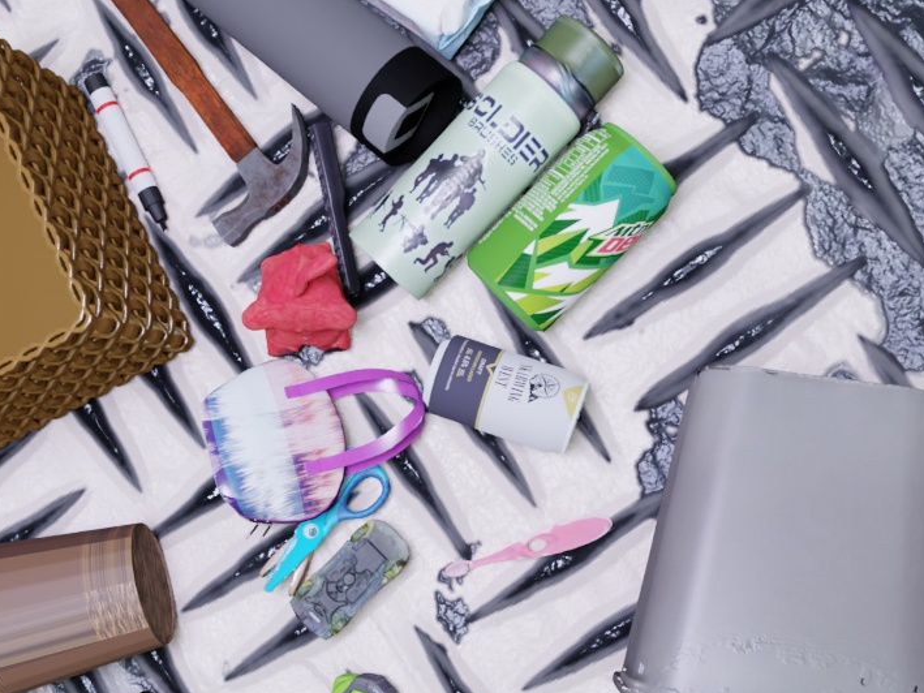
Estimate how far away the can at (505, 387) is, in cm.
90.4
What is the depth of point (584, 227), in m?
0.844
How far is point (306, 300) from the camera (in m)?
0.871
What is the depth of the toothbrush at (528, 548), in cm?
92.6
